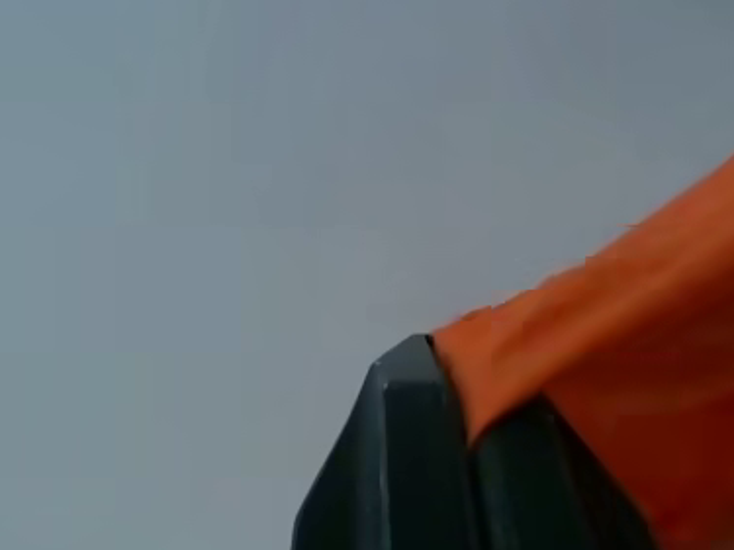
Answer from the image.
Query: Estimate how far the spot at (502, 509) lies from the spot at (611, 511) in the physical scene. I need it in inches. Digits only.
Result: 0.4
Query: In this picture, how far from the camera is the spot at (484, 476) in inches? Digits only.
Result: 2.6
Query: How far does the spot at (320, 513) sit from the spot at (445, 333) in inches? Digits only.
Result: 1.0
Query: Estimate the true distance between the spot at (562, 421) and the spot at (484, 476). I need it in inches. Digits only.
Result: 0.4
